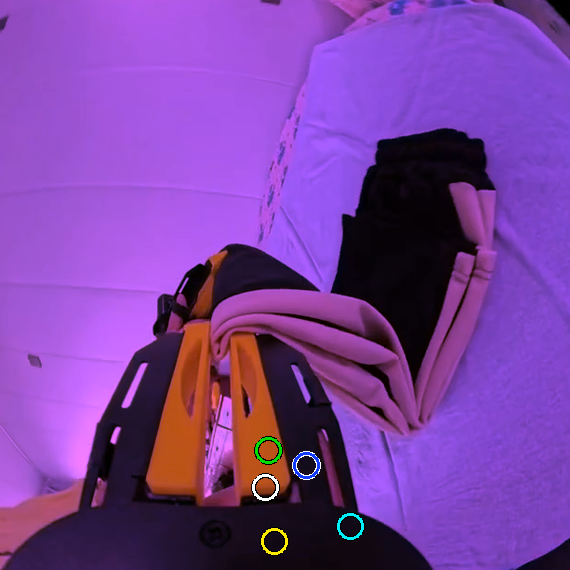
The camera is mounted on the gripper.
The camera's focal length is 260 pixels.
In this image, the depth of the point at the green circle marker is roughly 0.06 metres.
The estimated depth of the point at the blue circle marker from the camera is 0.06 metres.
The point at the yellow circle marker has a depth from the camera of 0.04 metres.
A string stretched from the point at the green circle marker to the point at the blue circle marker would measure 0.01 metres.
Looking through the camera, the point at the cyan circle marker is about 0.04 metres away.
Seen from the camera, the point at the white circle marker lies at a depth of 0.05 metres.
